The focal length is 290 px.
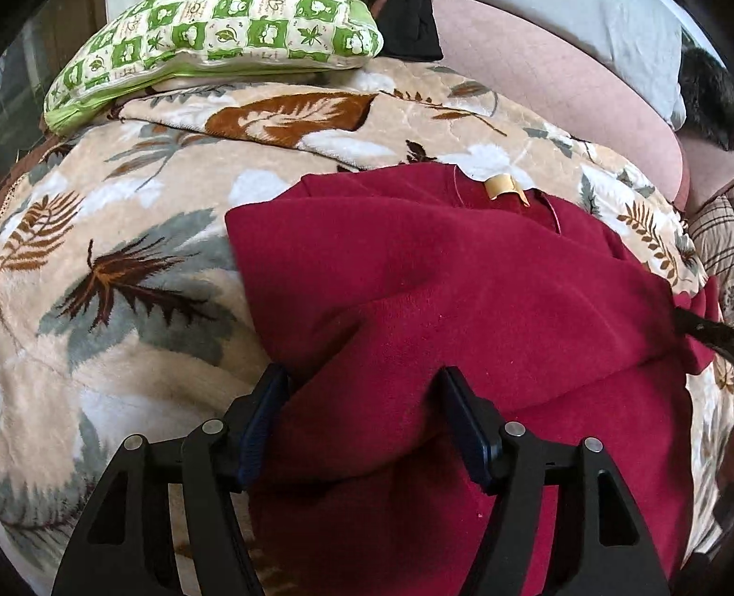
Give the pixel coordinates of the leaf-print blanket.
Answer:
(107, 276)

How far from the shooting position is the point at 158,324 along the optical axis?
0.119 metres

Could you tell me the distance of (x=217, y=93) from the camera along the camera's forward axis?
0.756ft

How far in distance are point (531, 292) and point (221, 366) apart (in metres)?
0.155

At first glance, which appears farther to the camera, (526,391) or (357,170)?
(357,170)

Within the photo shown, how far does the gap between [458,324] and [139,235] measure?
0.649ft

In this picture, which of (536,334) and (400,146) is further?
(400,146)

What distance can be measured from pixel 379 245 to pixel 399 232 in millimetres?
12

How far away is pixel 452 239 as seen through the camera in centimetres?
12.3

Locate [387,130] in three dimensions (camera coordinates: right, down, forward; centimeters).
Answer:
(2.0, -15.9, 24.3)

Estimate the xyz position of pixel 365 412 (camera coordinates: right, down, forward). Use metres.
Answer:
(0.000, 0.037, 0.089)

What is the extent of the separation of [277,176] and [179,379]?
149 mm

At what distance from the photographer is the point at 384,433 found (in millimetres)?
89

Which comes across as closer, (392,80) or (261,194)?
(261,194)

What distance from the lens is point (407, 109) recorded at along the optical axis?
0.244 m

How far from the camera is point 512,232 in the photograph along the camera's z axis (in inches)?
5.84

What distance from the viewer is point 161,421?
0.091 m

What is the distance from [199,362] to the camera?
10.7 centimetres
